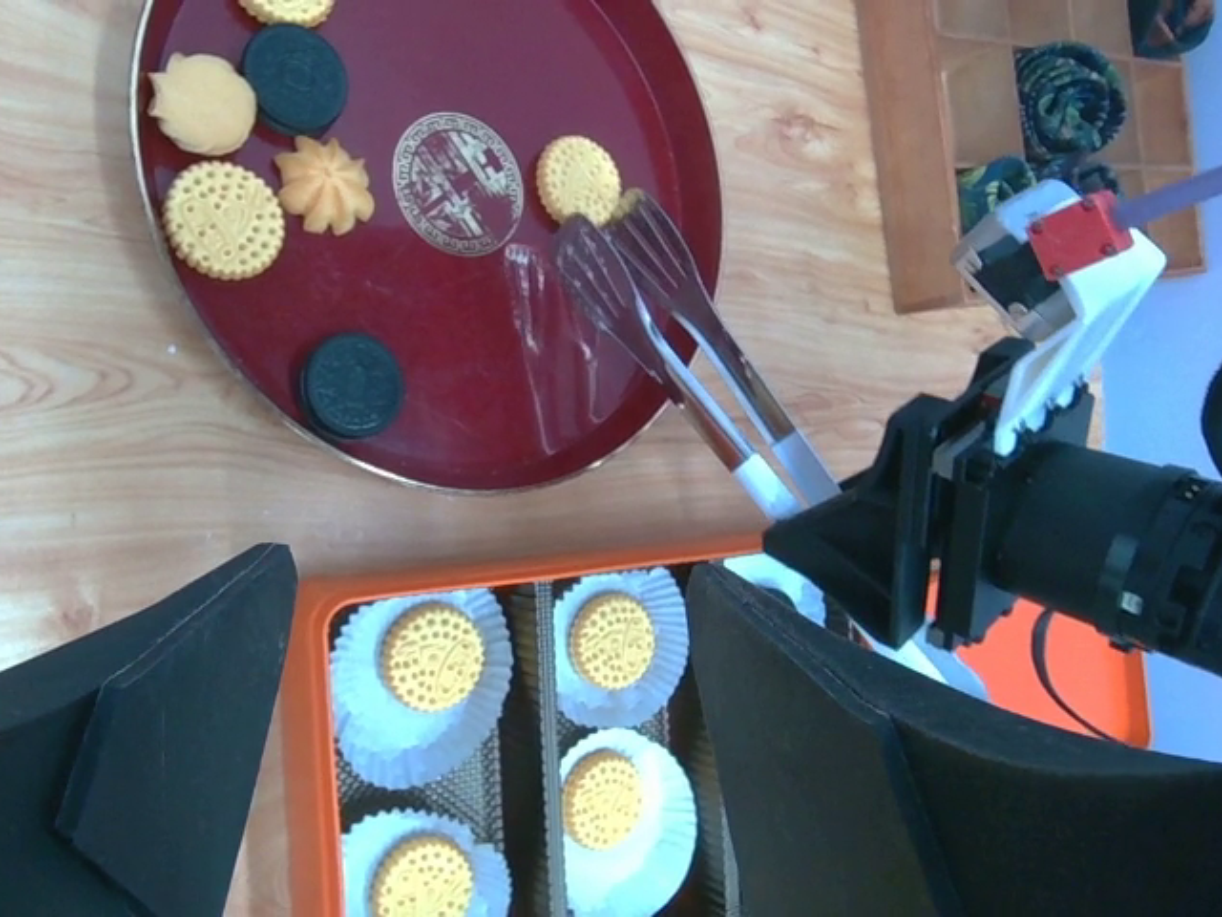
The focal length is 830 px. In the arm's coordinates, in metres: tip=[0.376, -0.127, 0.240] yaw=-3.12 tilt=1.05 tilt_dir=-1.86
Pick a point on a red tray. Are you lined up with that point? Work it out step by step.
Red tray: at (533, 400)
Where the gripper would land, going straight down: (237, 554)
Error right in the image: about 0.142 m
Error up in the image: about 0.079 m
Image right, in the arm's axes = (cos(yaw), sin(yaw)) = (cos(-3.12), sin(-3.12)) = (-1.000, -0.022)
Image up, in the arm's axes = (-sin(yaw), cos(yaw)) = (0.022, -1.000)
Move = error right * image right + error up * image up = 0.142 * (-1.000, -0.022) + 0.079 * (0.022, -1.000) = (-0.140, -0.082) m
Target = tip + move = (0.376, -0.127) + (-0.140, -0.082) = (0.236, -0.209) m
Distance to move = sqrt((-0.140)^2 + (-0.082)^2) = 0.162 m
Lined up (within 0.02 m)? 0.162 >= 0.02, so no
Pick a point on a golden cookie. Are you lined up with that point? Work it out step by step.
Golden cookie: at (220, 214)
Where the gripper would land, going straight down: (237, 554)
Error right in the image: about -0.018 m
Error up in the image: about 0.137 m
Image right, in the arm's axes = (cos(yaw), sin(yaw)) = (cos(-3.12), sin(-3.12)) = (-1.000, -0.022)
Image up, in the arm's axes = (-sin(yaw), cos(yaw)) = (0.022, -1.000)
Move = error right * image right + error up * image up = -0.018 * (-1.000, -0.022) + 0.137 * (0.022, -1.000) = (0.021, -0.137) m
Target = tip + move = (0.376, -0.127) + (0.021, -0.137) = (0.397, -0.264) m
Distance to move = sqrt(0.021^2 + (-0.137)^2) = 0.139 m
Lined up (within 0.02 m)? 0.139 >= 0.02, so no
